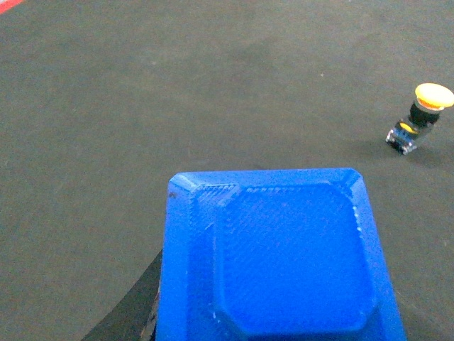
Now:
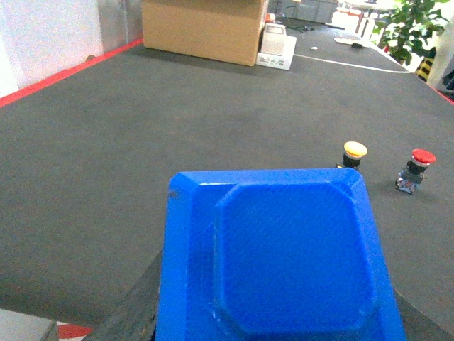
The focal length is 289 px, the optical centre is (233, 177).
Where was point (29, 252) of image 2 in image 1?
out of view
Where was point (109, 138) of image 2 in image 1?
[56, 107]
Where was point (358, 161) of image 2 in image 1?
[436, 116]
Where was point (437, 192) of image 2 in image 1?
out of view
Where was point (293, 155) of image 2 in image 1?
[325, 107]
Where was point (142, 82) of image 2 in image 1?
[105, 14]
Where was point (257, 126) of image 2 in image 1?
[268, 65]
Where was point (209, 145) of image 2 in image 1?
[203, 104]
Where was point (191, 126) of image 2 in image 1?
[176, 74]
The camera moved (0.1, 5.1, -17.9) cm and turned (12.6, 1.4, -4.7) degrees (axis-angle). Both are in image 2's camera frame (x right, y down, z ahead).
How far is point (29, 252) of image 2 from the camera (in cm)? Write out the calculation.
Match in image 1: out of view, so can't triangulate
Depth by eye ≈ 35.7 cm
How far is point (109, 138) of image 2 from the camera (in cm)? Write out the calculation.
Match in image 1: (56, 107)
Lens distortion: small
Without the rotation = (56, 107) rotated by (-12.6, -1.4, 4.7) degrees = (56, 157)
Parallax in x = 56 - 109 = -53 px
Pixels from centre = 56 - 233 = -177 px
Depth = (focal length * move right - pixels from centre * move ahead) / parallax = (289 * 0.1 - (-177) * (-17.9)) / (-53) = (28.9 - 3168.3) / (-53) = -3139.4 / (-53) = 59.2 cm
